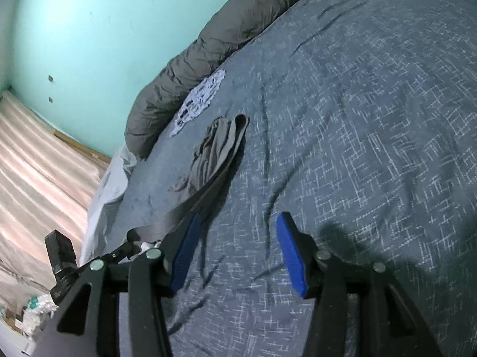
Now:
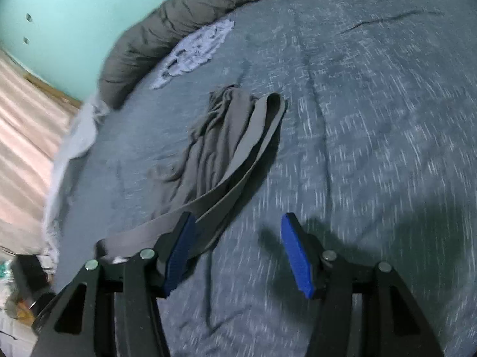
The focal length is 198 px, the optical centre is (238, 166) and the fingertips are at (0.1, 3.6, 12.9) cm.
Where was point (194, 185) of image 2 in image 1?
[195, 184]
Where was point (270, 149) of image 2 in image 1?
[238, 149]
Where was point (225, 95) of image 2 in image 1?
[213, 124]
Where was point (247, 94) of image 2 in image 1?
[227, 120]
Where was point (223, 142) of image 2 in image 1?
[212, 153]
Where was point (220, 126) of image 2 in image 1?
[211, 144]
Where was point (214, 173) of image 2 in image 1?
[207, 172]
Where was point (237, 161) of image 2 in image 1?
[220, 161]
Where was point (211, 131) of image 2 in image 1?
[205, 148]
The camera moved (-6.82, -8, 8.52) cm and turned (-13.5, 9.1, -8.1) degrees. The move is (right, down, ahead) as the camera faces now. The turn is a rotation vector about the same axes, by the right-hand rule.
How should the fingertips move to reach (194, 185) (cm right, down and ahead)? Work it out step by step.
Match in image 1: (195, 184)
Lens distortion: small
Corrected for the turn = (195, 184) rotated by (13.5, -9.1, 8.1) degrees = (161, 128)
Disparity in y = 128 - 185 = -57 px
Pixels from centre = 128 - 166 = -38 px
Depth = (focal length · move down - pixels from centre · move ahead) / disparity = (198 · (-8) - (-38) · 8.52) / (-57) = (-1584 - (-323.76)) / (-57) = -1260.24 / (-57) = 22.1 cm
Right of the camera = (x - centre x) · depth / focal length = (194 - 238) · 22.1 / 198 = -4.9 cm
Down from the camera = (y - centre y) · depth / focal length = (185 - 166) · 22.1 / 198 = 2.1 cm
Offset = (right, down, depth) - fingertips = (-4.9, 2.1, 22.1) - (0.1, 3.6, 12.9) = (-5.0, -1.5, 9.2) cm
Between the fingers? no
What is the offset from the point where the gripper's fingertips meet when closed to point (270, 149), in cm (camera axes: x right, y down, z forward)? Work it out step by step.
Match in image 1: (238, 149)
Lens distortion: small
Corrected for the turn = (238, 149) rotated by (13.5, -9.1, 8.1) degrees = (211, 98)
Disparity in x = 211 - 270 = -59 px
Pixels from centre = 211 - 238 = -27 px
Depth = (focal length · move right - pixels from centre · move ahead) / disparity = (198 · (-6.82) - (-27) · 8.52) / (-59) = (-1350.36 - (-230.04)) / (-59) = -1120.32 / (-59) = 19.0 cm
Right of the camera = (x - centre x) · depth / focal length = (270 - 238) · 19.0 / 198 = 3.1 cm
Down from the camera = (y - centre y) · depth / focal length = (149 - 166) · 19.0 / 198 = -1.6 cm
Offset = (right, down, depth) - fingertips = (3.1, -1.6, 19.0) - (0.1, 3.6, 12.9) = (3.0, -5.2, 6.1) cm
Between the fingers? no
